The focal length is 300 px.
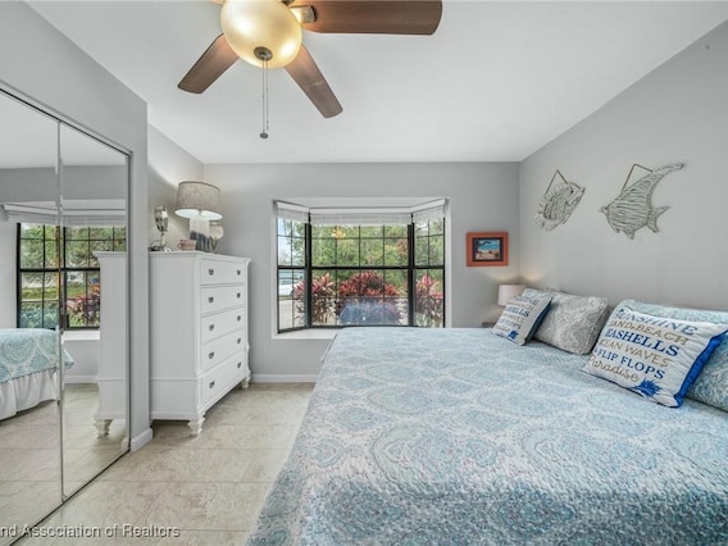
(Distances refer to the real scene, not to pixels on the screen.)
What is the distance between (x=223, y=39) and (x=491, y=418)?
5.89ft

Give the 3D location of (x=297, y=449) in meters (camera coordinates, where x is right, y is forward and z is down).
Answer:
(-0.20, 0.89, 0.52)

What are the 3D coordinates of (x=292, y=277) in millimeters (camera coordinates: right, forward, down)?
(-865, 3641, 51)

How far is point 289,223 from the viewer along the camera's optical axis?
359 centimetres

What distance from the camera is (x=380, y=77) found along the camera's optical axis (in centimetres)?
186

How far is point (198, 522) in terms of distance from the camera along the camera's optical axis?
1.46 meters

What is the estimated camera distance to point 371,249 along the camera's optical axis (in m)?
3.75

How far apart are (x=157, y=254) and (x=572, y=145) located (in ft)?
11.0

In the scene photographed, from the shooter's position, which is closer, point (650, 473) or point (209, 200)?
point (650, 473)

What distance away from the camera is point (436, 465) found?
2.66 ft

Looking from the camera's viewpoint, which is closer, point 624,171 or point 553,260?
point 624,171

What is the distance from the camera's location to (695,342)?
1.23 meters

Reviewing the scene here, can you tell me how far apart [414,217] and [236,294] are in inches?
85.1

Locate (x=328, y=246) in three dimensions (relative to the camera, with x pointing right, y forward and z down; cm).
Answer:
(-44, 374, -33)

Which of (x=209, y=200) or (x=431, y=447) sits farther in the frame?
(x=209, y=200)

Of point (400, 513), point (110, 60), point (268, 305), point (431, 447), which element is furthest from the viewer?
point (268, 305)

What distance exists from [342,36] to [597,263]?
7.46 ft

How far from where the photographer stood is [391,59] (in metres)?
1.71

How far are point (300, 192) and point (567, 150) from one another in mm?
2484

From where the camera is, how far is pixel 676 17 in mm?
1476

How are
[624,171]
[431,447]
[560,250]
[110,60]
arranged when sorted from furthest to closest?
[560,250]
[624,171]
[110,60]
[431,447]

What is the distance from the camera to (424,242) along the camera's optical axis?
368 cm

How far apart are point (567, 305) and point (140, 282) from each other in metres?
2.91
